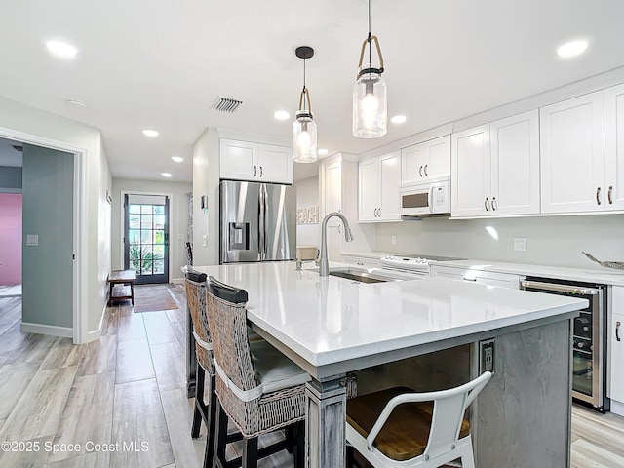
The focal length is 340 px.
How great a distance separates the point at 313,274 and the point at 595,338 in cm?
200

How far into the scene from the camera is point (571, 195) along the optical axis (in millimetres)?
2715

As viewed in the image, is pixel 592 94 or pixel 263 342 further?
pixel 592 94

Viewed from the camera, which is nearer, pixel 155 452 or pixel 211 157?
pixel 155 452

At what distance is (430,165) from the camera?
397 cm

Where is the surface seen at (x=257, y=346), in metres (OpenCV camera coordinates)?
(-0.24, 0.51, 1.52)

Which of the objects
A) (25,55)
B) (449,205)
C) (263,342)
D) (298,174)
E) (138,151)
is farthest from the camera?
(298,174)

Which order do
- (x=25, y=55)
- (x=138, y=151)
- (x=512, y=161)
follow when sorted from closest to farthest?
1. (x=25, y=55)
2. (x=512, y=161)
3. (x=138, y=151)

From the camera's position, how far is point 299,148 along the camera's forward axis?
2248mm

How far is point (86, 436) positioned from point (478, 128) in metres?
4.04

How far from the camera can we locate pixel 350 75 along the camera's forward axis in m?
2.55

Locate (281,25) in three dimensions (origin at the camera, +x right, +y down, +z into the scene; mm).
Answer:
(-177, -1201, 1941)

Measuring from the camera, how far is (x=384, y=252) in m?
5.14

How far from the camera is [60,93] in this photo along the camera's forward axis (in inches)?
114

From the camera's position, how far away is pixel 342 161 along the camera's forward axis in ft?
16.6

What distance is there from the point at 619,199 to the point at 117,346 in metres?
4.67

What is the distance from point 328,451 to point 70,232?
164 inches

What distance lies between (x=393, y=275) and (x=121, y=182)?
22.9ft

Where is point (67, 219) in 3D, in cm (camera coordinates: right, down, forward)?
(-283, -16, 390)

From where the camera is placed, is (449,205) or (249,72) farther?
(449,205)

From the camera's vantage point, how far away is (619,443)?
6.41ft

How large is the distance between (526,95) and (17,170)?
25.8 feet

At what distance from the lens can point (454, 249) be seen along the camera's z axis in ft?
13.5
